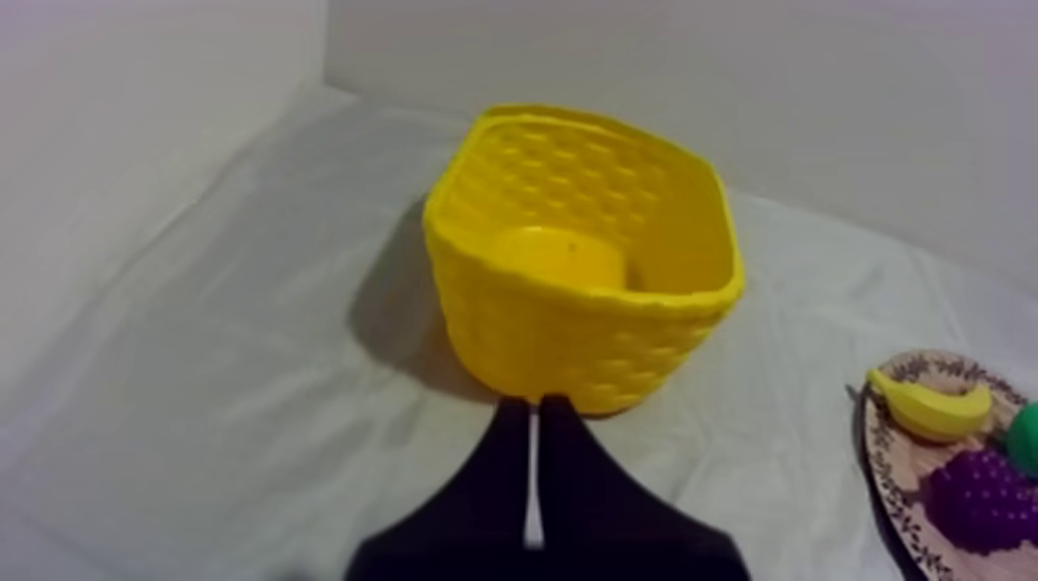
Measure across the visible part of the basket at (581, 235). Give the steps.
True size ~ 18.2 cm
Edges: (433, 192), (709, 330)
Size in the image = sqrt((709 - 433)**2 + (330 - 192)**2) = 309 px
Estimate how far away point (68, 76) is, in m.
0.300
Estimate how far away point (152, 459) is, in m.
0.292
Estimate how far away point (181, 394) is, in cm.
33.3
